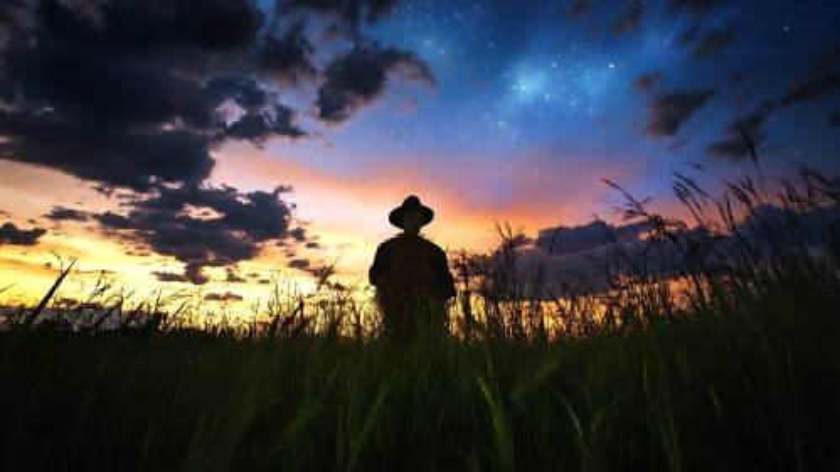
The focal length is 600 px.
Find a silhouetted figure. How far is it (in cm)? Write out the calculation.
Position in the image: (411, 275)
Edges: (408, 198), (414, 336)
Size in pixels = √((414 - 408)² + (336 - 198)²) = 138 px
Actual size ≈ 100.0 cm
Distance = focal length · actual size / size in pixels = 600 · 100.0 / 138 = 434.8 cm
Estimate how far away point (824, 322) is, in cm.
154.4
